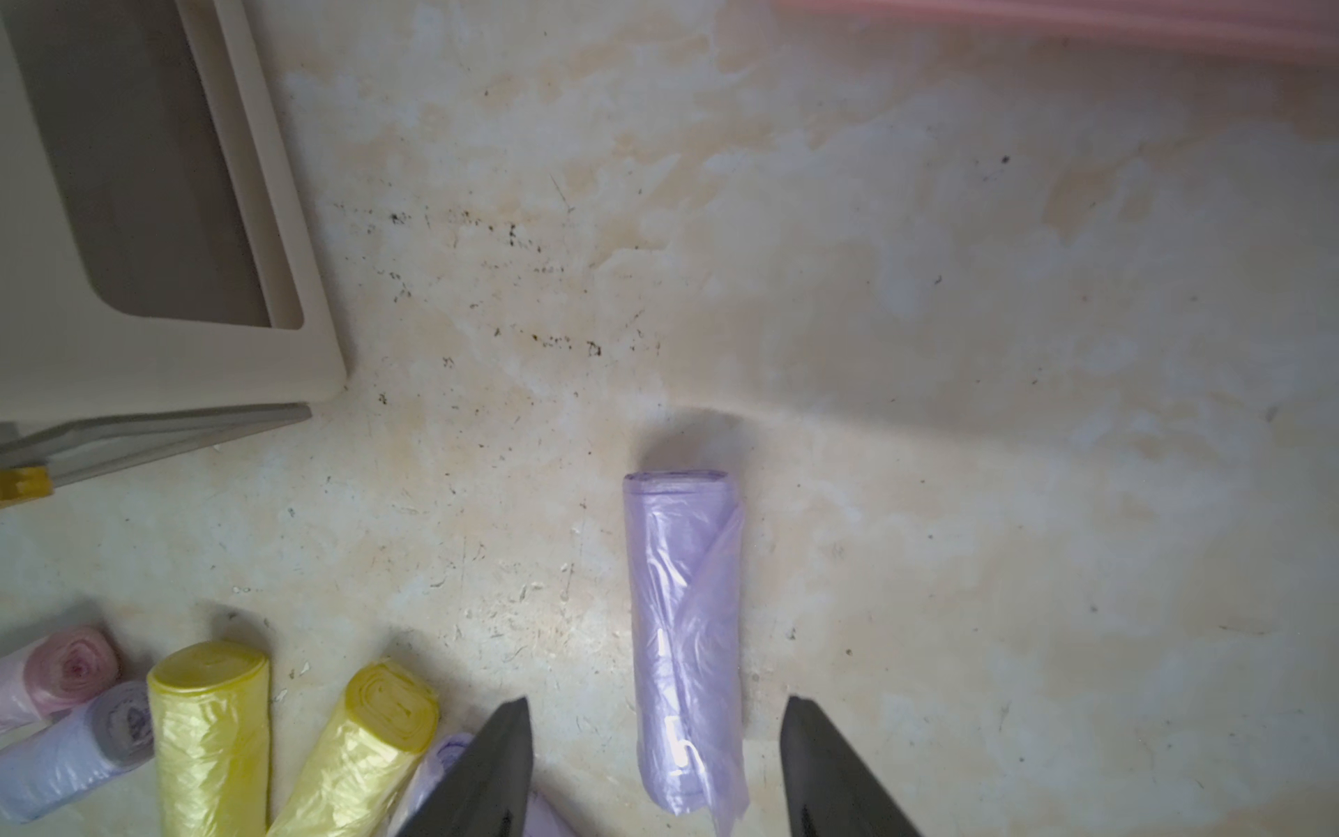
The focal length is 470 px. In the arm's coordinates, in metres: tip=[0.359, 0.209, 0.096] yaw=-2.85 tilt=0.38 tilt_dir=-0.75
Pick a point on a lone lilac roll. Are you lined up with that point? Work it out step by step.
Lone lilac roll: pixel (684, 637)
Where the gripper would land: (695, 600)
Error right in the image ≈ -0.003 m
Error up in the image ≈ -0.011 m
Image right, in the arm's axes = (cos(yaw), sin(yaw)) = (cos(-2.85), sin(-2.85)) = (-0.958, -0.287)
Image up, in the arm's axes = (-sin(yaw), cos(yaw)) = (0.287, -0.958)
Move = error right × image right + error up × image up = -0.003 × (-0.958, -0.287) + (-0.011) × (0.287, -0.958) = (0.000, 0.011) m
New position = tip + move = (0.359, 0.209) + (0.000, 0.011) = (0.359, 0.220) m
Length of the move = √(0.000² + 0.011²) = 0.011 m
Lined up (within 0.02 m)? 0.011 < 0.02, so yes
